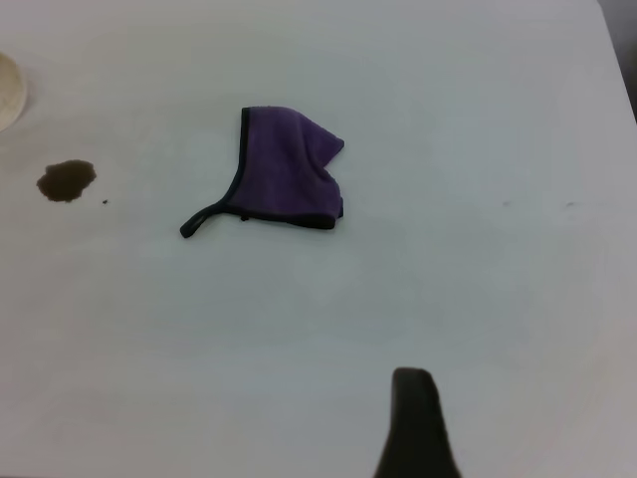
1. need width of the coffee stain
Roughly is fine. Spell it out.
five centimetres
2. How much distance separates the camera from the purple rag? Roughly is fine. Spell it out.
fifty-eight centimetres
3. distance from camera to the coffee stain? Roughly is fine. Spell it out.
fifty-eight centimetres
